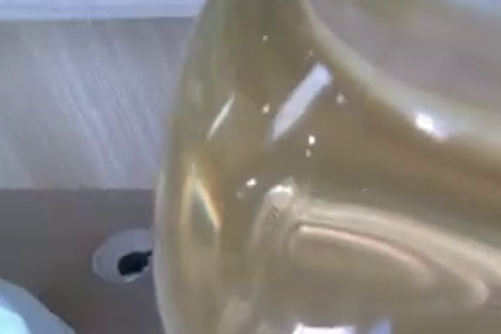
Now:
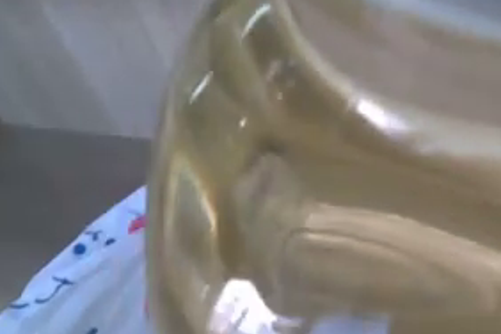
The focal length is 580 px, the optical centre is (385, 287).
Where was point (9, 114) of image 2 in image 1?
out of view
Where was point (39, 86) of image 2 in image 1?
out of view
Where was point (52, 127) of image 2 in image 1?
out of view
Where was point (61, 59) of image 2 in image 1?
out of view
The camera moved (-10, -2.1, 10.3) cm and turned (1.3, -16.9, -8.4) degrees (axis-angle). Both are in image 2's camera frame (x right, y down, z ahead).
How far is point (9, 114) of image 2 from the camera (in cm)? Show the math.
In image 1: out of view, so can't triangulate
Estimated depth ≈ 63.5 cm
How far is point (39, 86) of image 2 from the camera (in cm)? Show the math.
In image 1: out of view, so can't triangulate
Estimated depth ≈ 59.5 cm
